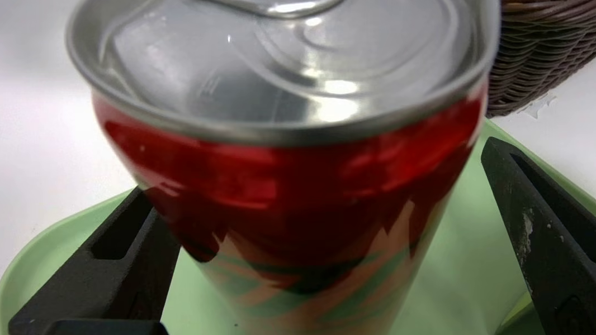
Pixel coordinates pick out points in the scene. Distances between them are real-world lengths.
Question: how far point x=49, y=26 from point x=533, y=293
Use a full sentence.
Answer: A straight line from point x=49, y=26 to point x=533, y=293 would be 41.2 centimetres long.

Question: Is point x=49, y=26 nearer to the point the photo was taken from than point x=534, y=28? Yes or no?
Answer: No.

Question: Distance of point x=116, y=267 from the lens? Use a full sentence.
Answer: Seen from the camera, point x=116, y=267 lies at a depth of 7.2 centimetres.

Question: Range to point x=483, y=328? Use a full sentence.
Answer: The depth at point x=483, y=328 is 15.5 centimetres.

Question: Along the viewing direction, how far away is point x=533, y=293? Use a full sentence.
Answer: From the look of it, point x=533, y=293 is 8.6 centimetres from the camera.

Question: Checking: how far is point x=84, y=211 from my camera right now? Use a full sentence.
Answer: Point x=84, y=211 sits 19.5 centimetres from the camera.

